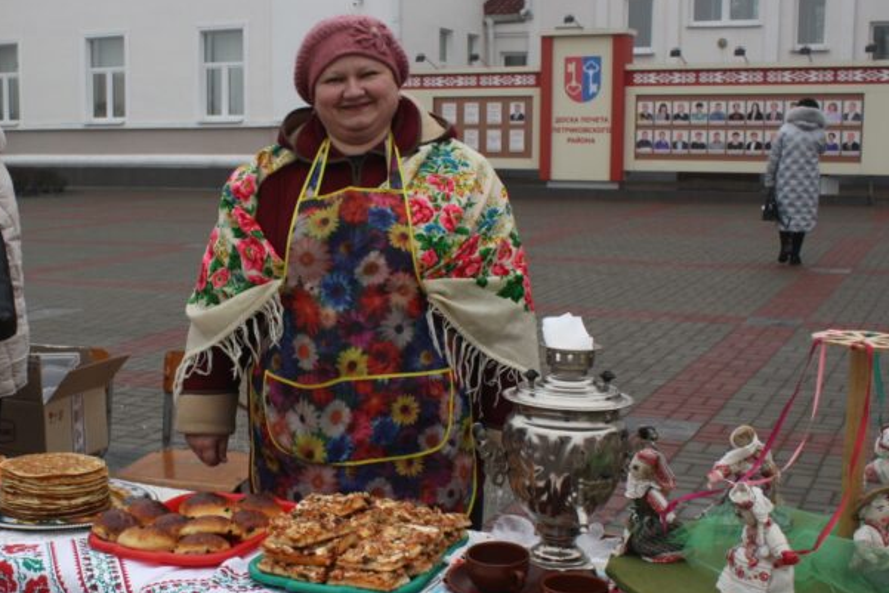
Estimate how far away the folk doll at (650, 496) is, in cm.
212.7
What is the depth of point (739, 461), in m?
2.150
